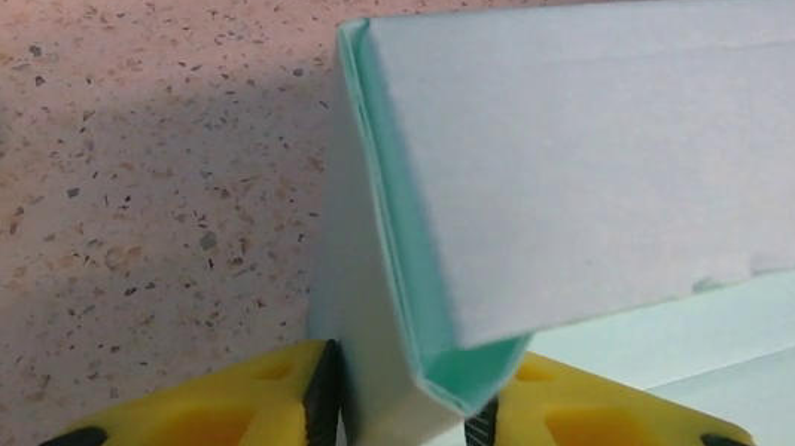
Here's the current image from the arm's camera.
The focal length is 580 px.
Operator: how do i move the hand so it points straight at the paper box near 557,167, left/right and up/down
I need it in cm.
Robot: Right 1.7 centimeters; up 4.3 centimeters
Operator: Depth estimate for the paper box near 557,167, please. I need it in cm.
Robot: 6.3 centimeters
